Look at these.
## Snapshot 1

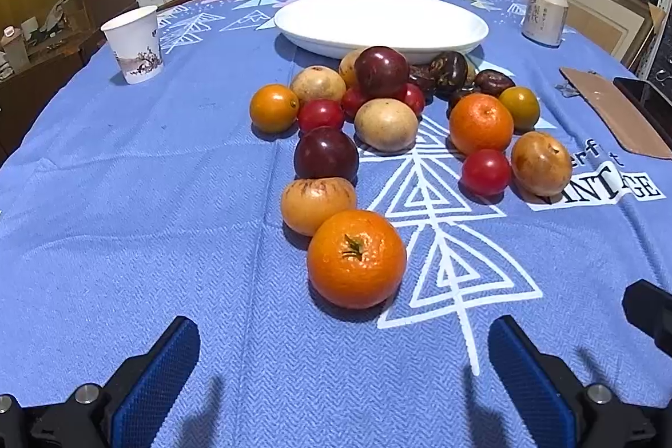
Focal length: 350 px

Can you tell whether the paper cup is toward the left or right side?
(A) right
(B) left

B

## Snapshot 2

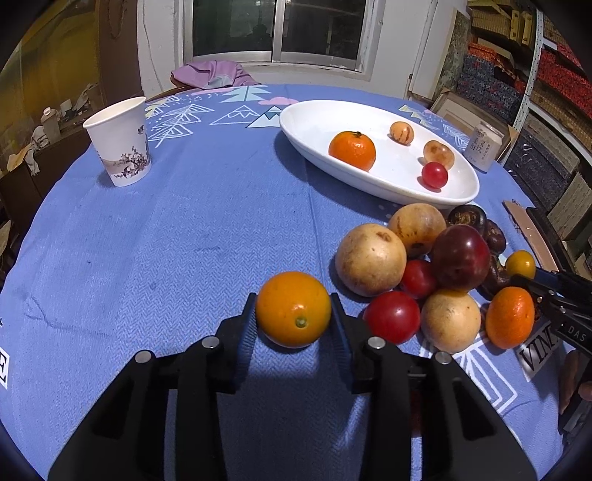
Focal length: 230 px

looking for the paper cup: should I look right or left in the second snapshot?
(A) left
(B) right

A

